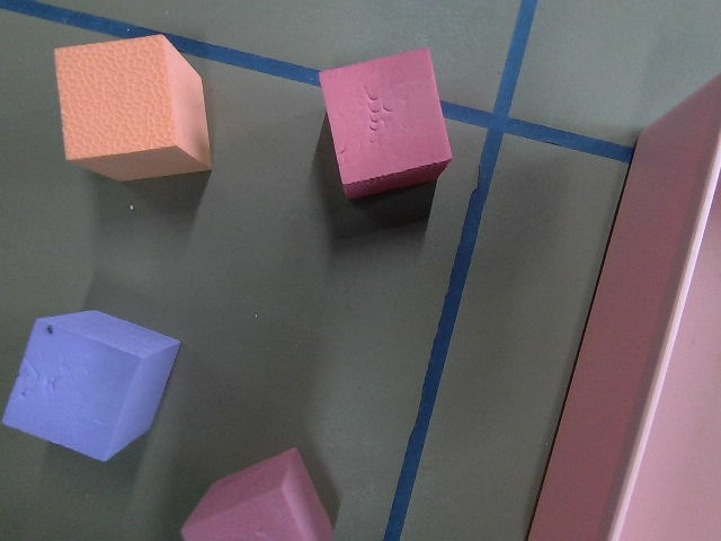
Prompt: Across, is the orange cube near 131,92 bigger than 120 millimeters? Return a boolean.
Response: false

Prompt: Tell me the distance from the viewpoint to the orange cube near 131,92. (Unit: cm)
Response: 27.6 centimeters

